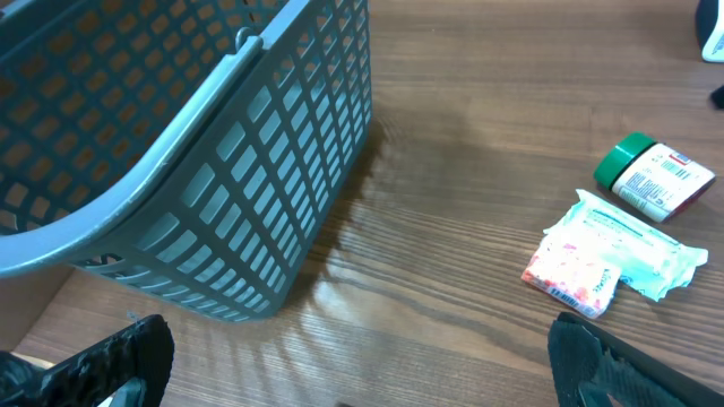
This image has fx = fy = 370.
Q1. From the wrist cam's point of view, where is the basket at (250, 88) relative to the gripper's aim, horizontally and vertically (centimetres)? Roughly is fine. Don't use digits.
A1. left: seven centimetres; up: four centimetres

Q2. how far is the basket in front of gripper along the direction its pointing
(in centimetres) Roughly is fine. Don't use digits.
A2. sixteen centimetres

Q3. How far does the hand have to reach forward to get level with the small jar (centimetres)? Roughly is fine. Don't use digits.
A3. twenty-eight centimetres

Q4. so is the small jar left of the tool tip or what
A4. no

